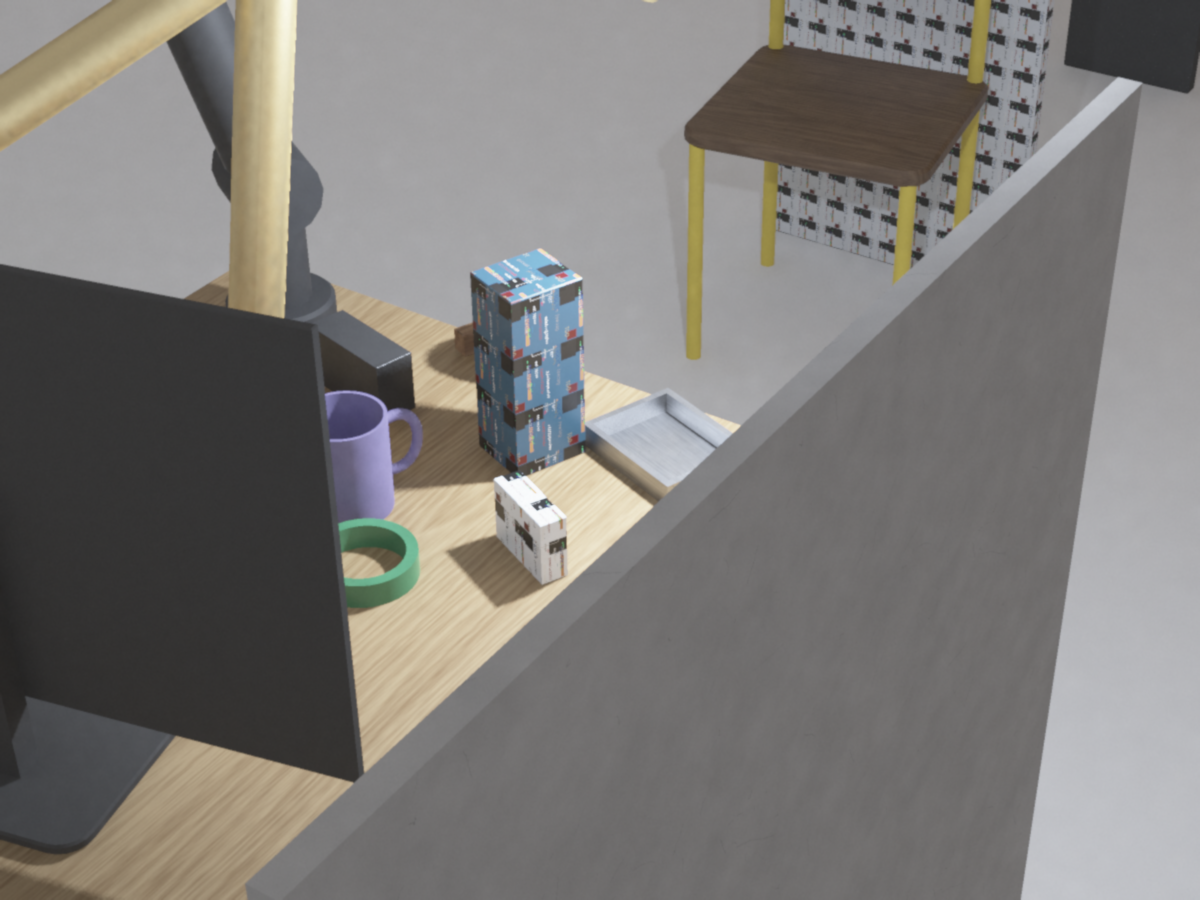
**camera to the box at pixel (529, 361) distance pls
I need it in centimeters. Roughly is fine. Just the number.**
185

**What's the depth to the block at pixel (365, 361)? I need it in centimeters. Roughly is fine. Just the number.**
197

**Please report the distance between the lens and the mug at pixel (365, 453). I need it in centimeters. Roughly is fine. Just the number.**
181

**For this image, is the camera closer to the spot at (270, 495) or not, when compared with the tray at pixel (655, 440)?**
Yes

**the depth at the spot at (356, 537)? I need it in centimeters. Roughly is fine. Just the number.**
182

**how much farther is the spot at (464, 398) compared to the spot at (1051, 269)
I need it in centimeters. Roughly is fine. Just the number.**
49

